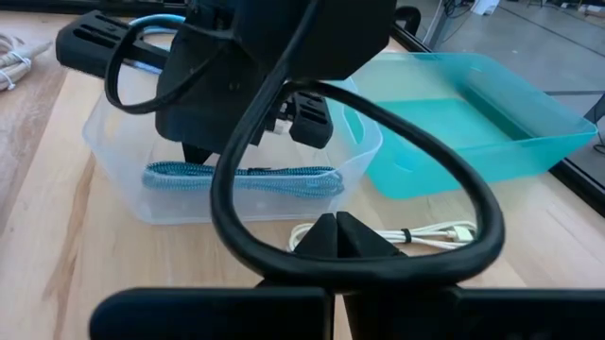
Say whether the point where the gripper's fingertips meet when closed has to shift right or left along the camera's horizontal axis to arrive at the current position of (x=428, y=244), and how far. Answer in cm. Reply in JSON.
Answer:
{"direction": "right", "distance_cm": 9.7}

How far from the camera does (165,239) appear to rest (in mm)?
229

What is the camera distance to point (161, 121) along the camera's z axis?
0.165 meters

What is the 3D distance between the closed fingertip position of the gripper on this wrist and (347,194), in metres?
0.162

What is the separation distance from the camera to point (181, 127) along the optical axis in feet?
0.545

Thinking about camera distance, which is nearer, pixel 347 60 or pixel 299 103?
pixel 347 60

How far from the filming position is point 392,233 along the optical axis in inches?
10.29

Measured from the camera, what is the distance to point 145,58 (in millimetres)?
202

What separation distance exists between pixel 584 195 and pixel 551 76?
3.564m

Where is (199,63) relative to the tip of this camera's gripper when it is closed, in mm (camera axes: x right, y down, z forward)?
(-64, -75, 49)

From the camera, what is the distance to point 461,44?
128.10 inches

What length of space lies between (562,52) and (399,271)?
4.875 m

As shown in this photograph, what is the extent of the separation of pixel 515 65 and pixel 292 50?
380.2 cm

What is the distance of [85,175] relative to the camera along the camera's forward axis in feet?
0.846

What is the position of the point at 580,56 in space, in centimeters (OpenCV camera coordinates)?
(329.1, -138.2, 359.5)

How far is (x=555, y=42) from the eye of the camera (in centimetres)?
384.4

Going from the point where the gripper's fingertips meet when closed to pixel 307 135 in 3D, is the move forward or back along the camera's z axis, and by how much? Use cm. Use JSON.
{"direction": "forward", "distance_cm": 11.9}

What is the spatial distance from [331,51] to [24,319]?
22.8 cm

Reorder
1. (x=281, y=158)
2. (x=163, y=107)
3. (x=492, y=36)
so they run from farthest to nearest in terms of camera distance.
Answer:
(x=492, y=36) → (x=281, y=158) → (x=163, y=107)

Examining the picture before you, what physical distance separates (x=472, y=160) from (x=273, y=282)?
27.3 cm

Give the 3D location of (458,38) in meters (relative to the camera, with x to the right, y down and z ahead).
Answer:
(1.724, -1.500, 3.385)

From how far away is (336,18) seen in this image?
11.3cm

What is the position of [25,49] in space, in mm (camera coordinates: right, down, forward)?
(-308, -136, 336)

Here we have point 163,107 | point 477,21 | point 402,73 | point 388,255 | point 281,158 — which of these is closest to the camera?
point 388,255

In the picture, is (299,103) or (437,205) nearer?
(299,103)

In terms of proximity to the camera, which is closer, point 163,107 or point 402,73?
point 163,107

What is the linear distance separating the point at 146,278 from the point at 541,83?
11.910ft
